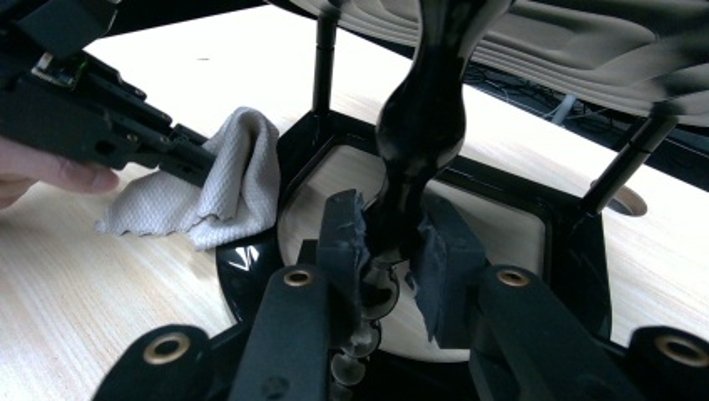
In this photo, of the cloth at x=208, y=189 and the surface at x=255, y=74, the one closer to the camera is the cloth at x=208, y=189.
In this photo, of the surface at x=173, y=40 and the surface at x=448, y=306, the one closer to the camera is the surface at x=448, y=306.
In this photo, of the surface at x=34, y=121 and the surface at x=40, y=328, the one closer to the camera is the surface at x=34, y=121.
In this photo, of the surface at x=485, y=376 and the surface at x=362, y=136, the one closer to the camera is the surface at x=485, y=376.
